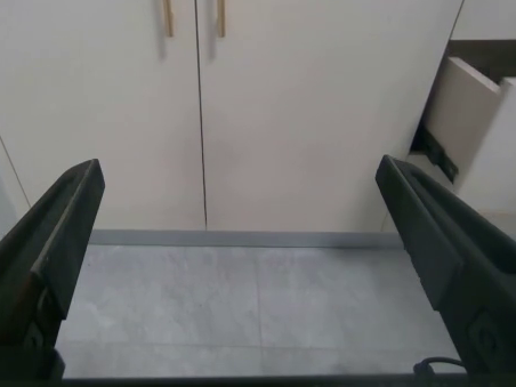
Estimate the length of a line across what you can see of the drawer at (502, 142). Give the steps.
Physical size ≈ 26.8 cm
Edge pixels: (502, 51), (502, 212)
Size in the image = 212 - 51 = 161 px
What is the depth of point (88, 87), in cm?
64.8
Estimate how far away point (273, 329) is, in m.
0.787
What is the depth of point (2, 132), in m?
0.711
